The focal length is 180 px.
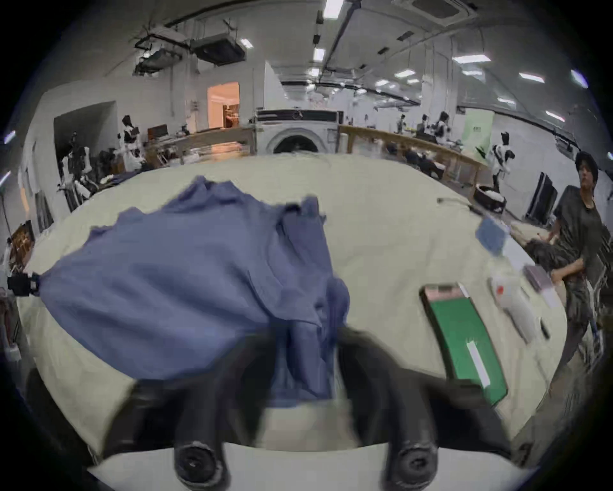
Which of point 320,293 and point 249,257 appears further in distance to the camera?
point 249,257

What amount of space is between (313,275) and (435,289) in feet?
0.507

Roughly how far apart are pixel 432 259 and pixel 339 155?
2.420ft

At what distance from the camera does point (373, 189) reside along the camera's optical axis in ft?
1.432

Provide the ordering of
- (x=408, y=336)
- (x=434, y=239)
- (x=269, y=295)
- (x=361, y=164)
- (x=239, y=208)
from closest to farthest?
(x=269, y=295)
(x=408, y=336)
(x=239, y=208)
(x=434, y=239)
(x=361, y=164)

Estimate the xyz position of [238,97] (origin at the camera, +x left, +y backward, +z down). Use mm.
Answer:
(2183, -4297, -4759)

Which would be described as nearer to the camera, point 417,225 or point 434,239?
point 434,239

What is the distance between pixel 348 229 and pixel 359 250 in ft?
0.165

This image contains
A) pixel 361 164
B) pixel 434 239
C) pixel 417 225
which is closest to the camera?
pixel 434 239

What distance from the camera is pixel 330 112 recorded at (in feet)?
3.450

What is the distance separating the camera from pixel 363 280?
0.196 m

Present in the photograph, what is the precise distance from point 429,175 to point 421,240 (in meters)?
4.061

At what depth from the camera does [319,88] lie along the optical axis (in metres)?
5.168

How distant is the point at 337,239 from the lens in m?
0.255

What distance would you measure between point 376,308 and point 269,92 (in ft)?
22.996

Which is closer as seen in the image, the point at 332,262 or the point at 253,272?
the point at 253,272

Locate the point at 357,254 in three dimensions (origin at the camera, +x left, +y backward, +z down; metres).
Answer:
(-0.067, -0.231, 0.012)

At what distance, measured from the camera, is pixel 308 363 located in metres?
0.087

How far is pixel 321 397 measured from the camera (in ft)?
0.259

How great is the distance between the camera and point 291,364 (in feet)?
0.298

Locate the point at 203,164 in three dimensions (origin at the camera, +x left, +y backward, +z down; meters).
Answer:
(0.503, -0.736, -0.396)

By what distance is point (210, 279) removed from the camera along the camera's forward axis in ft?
0.394

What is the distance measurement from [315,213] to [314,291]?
150mm
